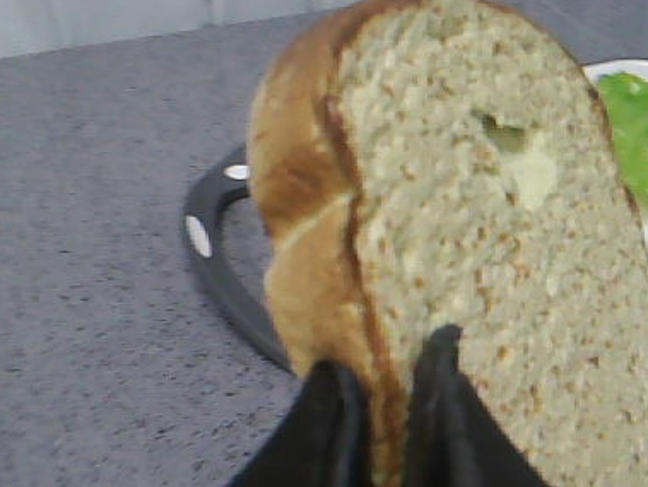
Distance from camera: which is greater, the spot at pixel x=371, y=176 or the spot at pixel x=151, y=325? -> the spot at pixel x=151, y=325
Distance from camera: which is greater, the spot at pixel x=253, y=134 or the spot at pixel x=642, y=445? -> the spot at pixel x=642, y=445
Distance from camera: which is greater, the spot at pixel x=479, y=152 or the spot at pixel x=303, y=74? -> the spot at pixel x=479, y=152
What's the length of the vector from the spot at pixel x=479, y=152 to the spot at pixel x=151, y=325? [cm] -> 28.7 centimetres
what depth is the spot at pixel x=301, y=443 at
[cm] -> 9.5 centimetres
